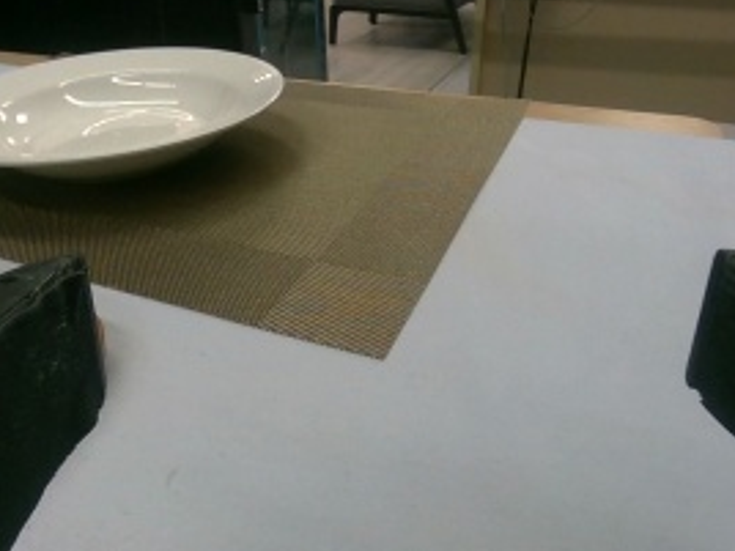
Q1. Could you figure out which of pixel (659, 423) and pixel (467, 12) is farther away?
A1. Pixel (467, 12)

Q2. Could you figure out which of pixel (319, 196) and pixel (549, 45) is farther away?
A2. Pixel (549, 45)

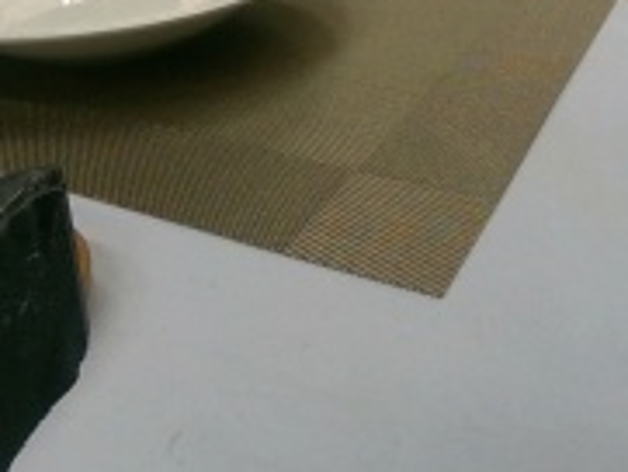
Q3. Could you figure out which of pixel (1, 126) and pixel (372, 220) is farther away?
A3. Pixel (1, 126)

Q4. Could you figure out which of pixel (258, 46) and pixel (445, 373) is farther away?
A4. Pixel (258, 46)

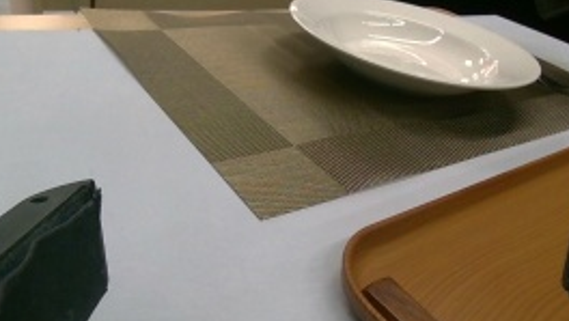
Q5. Could you figure out which of pixel (33, 44) and pixel (253, 143) is farther away?
A5. Pixel (33, 44)

Q6. Could you figure out which of pixel (533, 37) and pixel (29, 24) is farther away?
A6. Pixel (533, 37)

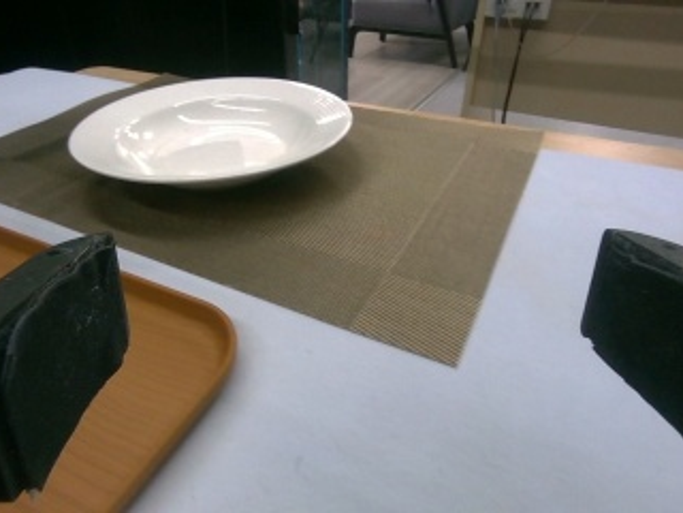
Q7. Could you figure out which of pixel (430, 116) and pixel (575, 114) is farther away?
A7. Pixel (575, 114)

Q8. Could you figure out which of pixel (494, 400) and pixel (329, 101) is farther away?
A8. Pixel (329, 101)

